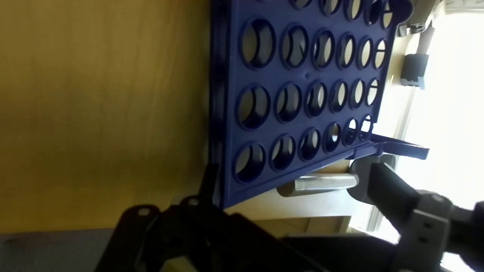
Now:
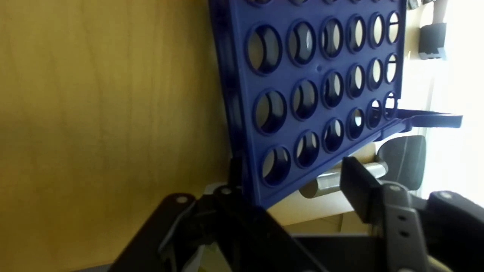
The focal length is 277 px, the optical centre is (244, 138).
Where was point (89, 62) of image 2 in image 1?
[101, 28]
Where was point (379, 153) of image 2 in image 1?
[352, 166]
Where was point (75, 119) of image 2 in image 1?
[78, 81]
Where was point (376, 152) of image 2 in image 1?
[350, 165]
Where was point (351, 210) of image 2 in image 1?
[320, 215]
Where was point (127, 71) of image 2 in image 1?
[136, 44]
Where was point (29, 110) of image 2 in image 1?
[36, 64]
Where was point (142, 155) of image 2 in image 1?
[136, 128]
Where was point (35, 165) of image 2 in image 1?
[33, 120]
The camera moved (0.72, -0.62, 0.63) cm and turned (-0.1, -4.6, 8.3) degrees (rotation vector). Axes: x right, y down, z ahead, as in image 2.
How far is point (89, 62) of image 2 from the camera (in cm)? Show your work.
Same point in image 1: (101, 28)
Lens distortion: small
Corrected for the turn = (101, 28) rotated by (0.1, 4.6, -8.3) degrees = (114, 51)
Disparity in x = 114 - 89 = 25 px
Pixels from centre = 114 - 244 = -130 px
Depth = (focal length × move right - pixels from centre × move ahead) / disparity = (277 × 0.72 - (-130) × 0.63) / 25 = (199.44 - (-81.9)) / 25 = 281.34 / 25 = 11.3 cm
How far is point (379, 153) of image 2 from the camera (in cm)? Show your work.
Same point in image 1: (352, 166)
Lens distortion: small
Corrected for the turn = (352, 166) rotated by (0.1, 4.6, -8.3) degrees = (381, 148)
Disparity in y = 148 - 153 = -5 px, too small to triangulate
Estimated depth ≈ 41.2 cm
